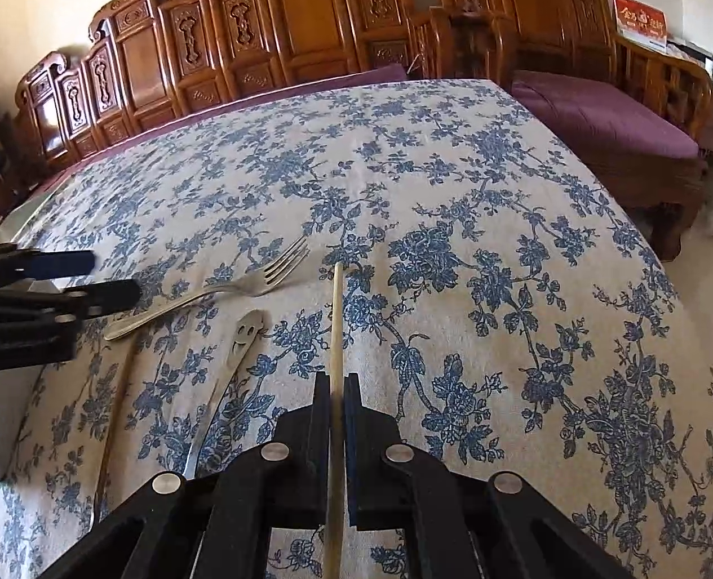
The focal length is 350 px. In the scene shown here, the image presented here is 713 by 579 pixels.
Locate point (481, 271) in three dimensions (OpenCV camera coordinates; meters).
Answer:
(0.081, -0.012, 0.216)

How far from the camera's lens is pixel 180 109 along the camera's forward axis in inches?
43.94

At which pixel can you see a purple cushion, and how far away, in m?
(603, 116), 0.579 m

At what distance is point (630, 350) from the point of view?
15.8cm

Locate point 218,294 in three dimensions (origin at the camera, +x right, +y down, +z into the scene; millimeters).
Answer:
(-99, 4, 238)

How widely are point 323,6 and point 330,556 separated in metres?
1.332

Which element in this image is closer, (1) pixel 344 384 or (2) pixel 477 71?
(1) pixel 344 384

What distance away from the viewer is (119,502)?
137 millimetres

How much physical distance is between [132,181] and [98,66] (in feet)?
4.093

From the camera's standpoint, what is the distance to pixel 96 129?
1.139 m

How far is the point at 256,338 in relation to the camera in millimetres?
206

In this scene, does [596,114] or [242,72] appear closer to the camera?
[596,114]

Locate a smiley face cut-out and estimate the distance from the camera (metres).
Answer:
(240, 339), 0.206 metres

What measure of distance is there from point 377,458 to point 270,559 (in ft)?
0.322

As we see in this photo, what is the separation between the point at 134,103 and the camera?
108.7 centimetres

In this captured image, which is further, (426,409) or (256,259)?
(256,259)

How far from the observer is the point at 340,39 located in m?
0.963

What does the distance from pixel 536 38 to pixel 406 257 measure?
1.237m

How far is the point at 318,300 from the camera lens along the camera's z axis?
0.220 metres

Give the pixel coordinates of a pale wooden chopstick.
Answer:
(336, 325)
